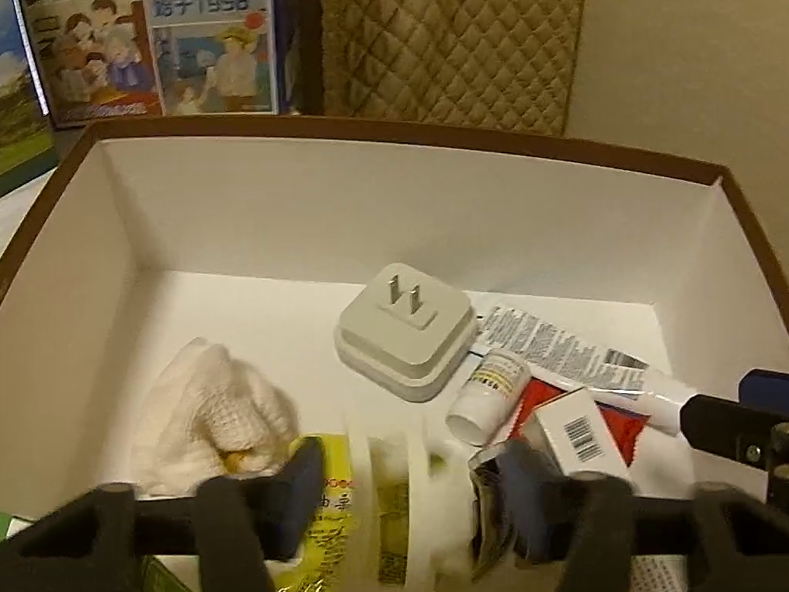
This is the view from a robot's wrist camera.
(1) Swinging the camera left or right would put the printed tube farther from the centre of view. Which is it?
Solution: Left.
(2) If you edit the photo so the printed tube and the blurred white plastic insert trade places, would the printed tube then be on the left or right of the blurred white plastic insert?
Solution: Left.
